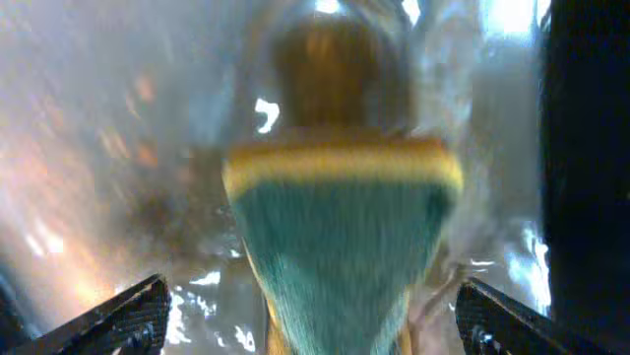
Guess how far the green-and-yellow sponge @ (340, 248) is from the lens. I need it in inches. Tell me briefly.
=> Depth: 2.9in.
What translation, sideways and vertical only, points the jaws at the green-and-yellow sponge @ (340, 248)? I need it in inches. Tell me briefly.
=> I'd say 0.3in right and 1.0in up.
